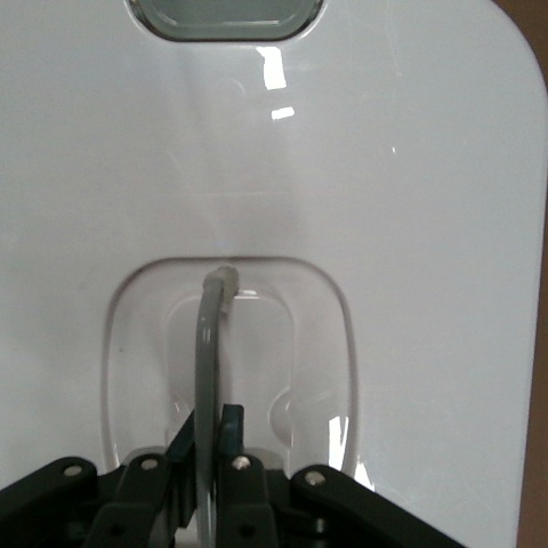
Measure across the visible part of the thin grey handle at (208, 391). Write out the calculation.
Physical span: about 8.0 cm
Opposite edges: (197, 519), (220, 266)
Apparent span = sqrt((220 - 197)^2 + (519 - 266)^2) = 254 px
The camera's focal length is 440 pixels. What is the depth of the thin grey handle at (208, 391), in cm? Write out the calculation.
Distance = focal length * physical span / apparent span = 440 * 8.0 / 254 = 13.9 cm
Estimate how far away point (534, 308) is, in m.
0.17
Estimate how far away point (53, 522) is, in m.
0.10
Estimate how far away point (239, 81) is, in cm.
14.8
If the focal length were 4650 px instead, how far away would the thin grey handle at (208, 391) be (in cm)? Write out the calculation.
Distance = focal length * physical span / apparent span = 4650 * 8.0 / 254 = 146.5 cm
